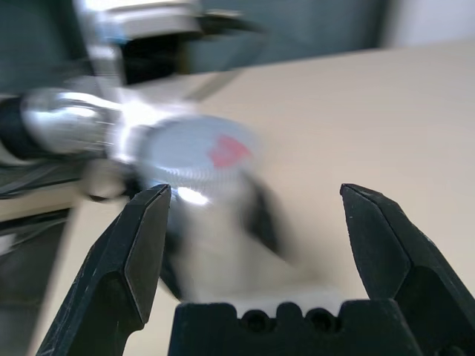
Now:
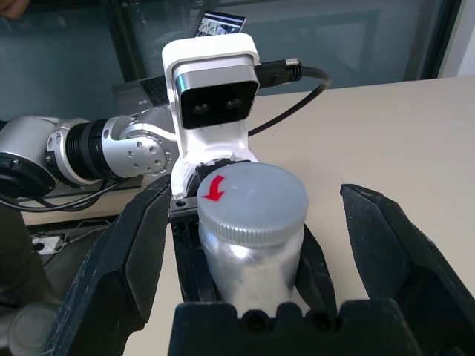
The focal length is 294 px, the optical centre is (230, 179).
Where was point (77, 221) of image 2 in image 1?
[28, 217]
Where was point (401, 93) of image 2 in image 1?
[346, 58]
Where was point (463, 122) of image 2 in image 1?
[402, 82]
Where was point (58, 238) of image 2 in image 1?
[7, 237]
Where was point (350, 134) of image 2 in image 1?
[300, 100]
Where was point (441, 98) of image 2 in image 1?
[383, 61]
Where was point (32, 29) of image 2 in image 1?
out of view
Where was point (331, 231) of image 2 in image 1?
[285, 193]
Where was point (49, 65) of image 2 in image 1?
out of view
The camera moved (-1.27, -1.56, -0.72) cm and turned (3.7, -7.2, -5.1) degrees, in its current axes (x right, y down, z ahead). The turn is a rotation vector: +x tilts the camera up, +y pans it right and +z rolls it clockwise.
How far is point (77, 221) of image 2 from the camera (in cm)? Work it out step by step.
Same point in image 1: (28, 217)
Lens distortion: small
Without the rotation = (28, 217) rotated by (-3.7, 7.2, 5.1) degrees = (74, 218)
Disparity in x = 74 - 77 = -3 px, too small to triangulate
Depth by eye ≈ 135.0 cm
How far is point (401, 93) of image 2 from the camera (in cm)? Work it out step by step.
Same point in image 1: (346, 58)
Lens distortion: small
Without the rotation = (346, 58) rotated by (-3.7, 7.2, 5.1) degrees = (398, 86)
Disparity in y = 86 - 93 = -7 px, too small to triangulate
Depth by eye ≈ 70.8 cm
